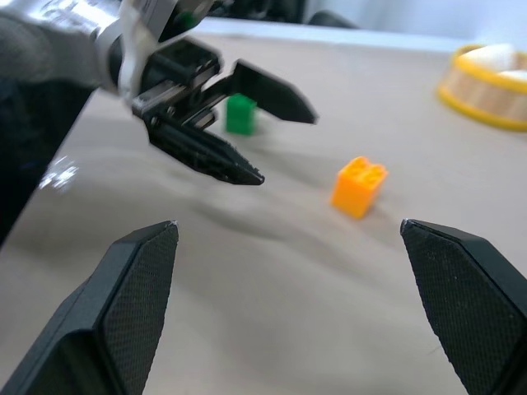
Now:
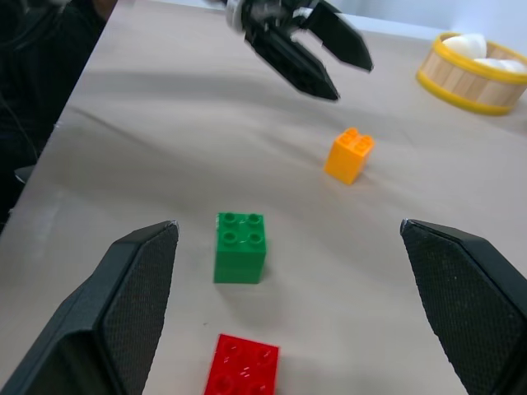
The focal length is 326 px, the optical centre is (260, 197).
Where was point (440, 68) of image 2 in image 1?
[463, 83]
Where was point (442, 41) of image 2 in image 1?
[463, 54]
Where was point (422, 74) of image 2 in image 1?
[442, 90]
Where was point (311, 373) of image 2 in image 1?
out of view
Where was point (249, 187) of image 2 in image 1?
[246, 225]
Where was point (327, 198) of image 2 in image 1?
[333, 235]
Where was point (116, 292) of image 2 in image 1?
on the gripper
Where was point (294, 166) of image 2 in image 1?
[298, 199]
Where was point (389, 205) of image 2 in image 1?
hidden
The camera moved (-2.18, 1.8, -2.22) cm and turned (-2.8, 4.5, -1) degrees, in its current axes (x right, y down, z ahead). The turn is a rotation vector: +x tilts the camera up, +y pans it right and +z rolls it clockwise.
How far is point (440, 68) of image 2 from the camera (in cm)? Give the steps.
In image 1: (463, 83)
Lens distortion: small
Without the rotation = (463, 83) rotated by (2.8, -4.5, 1) degrees = (434, 74)
Parallax in x = 434 − 440 = -6 px, too small to triangulate
Depth by eye ≈ 50.2 cm
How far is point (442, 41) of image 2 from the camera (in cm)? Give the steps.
In image 1: (463, 54)
Lens distortion: small
Without the rotation = (463, 54) rotated by (2.8, -4.5, 1) degrees = (436, 45)
Parallax in x = 436 − 442 = -6 px, too small to triangulate
Depth by eye ≈ 51.4 cm
